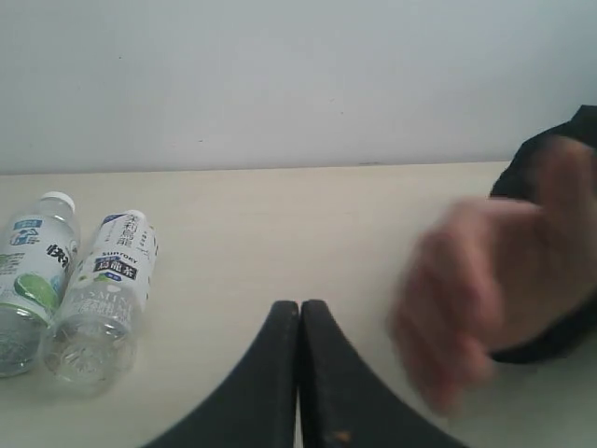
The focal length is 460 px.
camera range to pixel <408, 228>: 52.3 centimeters.
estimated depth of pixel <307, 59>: 61.6 centimeters.
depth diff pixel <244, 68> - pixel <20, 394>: 27.8 centimeters.
